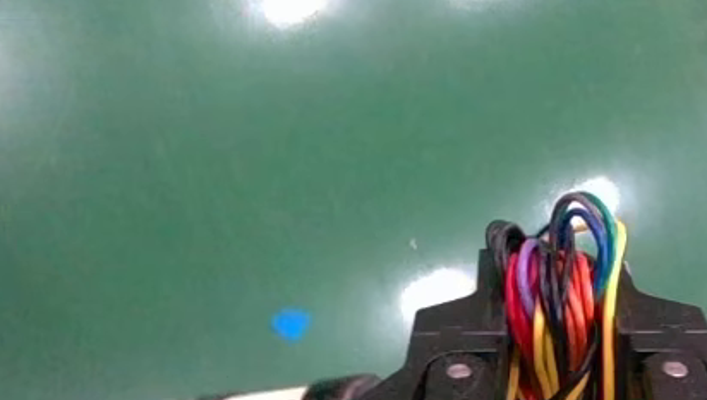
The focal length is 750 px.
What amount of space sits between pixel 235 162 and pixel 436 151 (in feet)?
1.658

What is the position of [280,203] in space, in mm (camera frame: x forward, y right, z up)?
(1395, -123, -9)

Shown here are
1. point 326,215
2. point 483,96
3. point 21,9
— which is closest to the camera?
point 21,9

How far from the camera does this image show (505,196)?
71.14 inches

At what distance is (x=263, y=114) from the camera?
4.656ft

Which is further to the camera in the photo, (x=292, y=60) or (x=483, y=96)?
(x=483, y=96)

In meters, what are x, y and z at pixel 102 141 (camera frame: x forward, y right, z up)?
(1.225, -0.366, 0.083)

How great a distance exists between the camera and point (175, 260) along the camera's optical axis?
1249 mm

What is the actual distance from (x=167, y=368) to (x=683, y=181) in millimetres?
1905

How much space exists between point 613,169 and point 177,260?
138.6cm

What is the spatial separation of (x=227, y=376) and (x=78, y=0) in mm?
617

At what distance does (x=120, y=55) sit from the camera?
4.190ft

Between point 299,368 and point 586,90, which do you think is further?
point 586,90

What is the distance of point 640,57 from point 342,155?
1372mm

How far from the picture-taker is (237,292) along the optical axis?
1.301 metres

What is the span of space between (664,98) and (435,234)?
4.235ft

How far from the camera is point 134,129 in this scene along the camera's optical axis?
126.0cm

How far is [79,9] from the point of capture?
49.39 inches

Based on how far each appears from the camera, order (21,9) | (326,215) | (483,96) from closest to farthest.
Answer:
(21,9) → (326,215) → (483,96)

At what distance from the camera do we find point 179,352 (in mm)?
1214

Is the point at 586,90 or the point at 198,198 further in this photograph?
the point at 586,90

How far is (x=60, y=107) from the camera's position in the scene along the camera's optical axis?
3.938ft

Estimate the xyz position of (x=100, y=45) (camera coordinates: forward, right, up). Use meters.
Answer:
(1.260, -0.374, 0.231)
